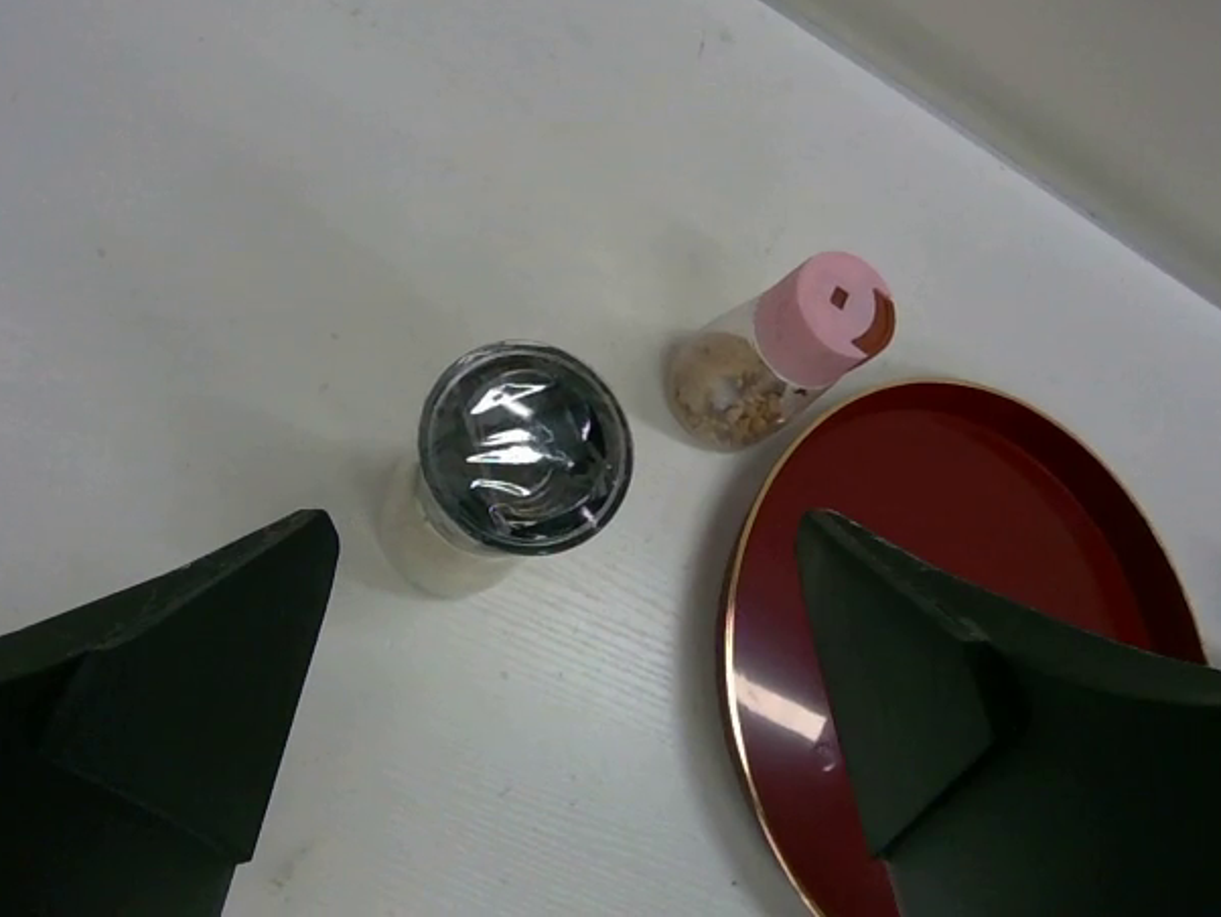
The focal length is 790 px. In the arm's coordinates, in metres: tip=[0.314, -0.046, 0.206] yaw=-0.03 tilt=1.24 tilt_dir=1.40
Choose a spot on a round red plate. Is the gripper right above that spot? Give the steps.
Round red plate: at (952, 469)
Spot straight below the gripper: (405, 630)
Gap right in the picture ≈ 0.292 m
Gap up in the picture ≈ 0.095 m
Picture right, in the arm's axes = (cos(yaw), sin(yaw)) = (cos(-0.03), sin(-0.03)) = (1.000, -0.030)
Picture up, in the arm's axes = (-sin(yaw), cos(yaw)) = (0.030, 1.000)
Move = gap right × picture right + gap up × picture up = 0.292 × (1.000, -0.030) + 0.095 × (0.030, 1.000) = (0.295, 0.086) m
New position = tip + move = (0.314, -0.046) + (0.295, 0.086) = (0.609, 0.040) m
Distance to move = √(0.295² + 0.086²) = 0.307 m
Lined up (within 0.02 m)? 0.307 ≥ 0.02, so no
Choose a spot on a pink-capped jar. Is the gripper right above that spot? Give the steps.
Pink-capped jar: at (745, 378)
Spot straight below the gripper: (405, 630)
Gap right in the picture ≈ 0.129 m
Gap up in the picture ≈ 0.105 m
Picture right, in the arm's axes = (cos(yaw), sin(yaw)) = (cos(-0.03), sin(-0.03)) = (1.000, -0.030)
Picture up, in the arm's axes = (-sin(yaw), cos(yaw)) = (0.030, 1.000)
Move = gap right × picture right + gap up × picture up = 0.129 × (1.000, -0.030) + 0.105 × (0.030, 1.000) = (0.132, 0.101) m
New position = tip + move = (0.314, -0.046) + (0.132, 0.101) = (0.446, 0.055) m
Distance to move = √(0.132² + 0.101²) = 0.166 m
Lined up (within 0.02 m)? 0.166 ≥ 0.02, so no
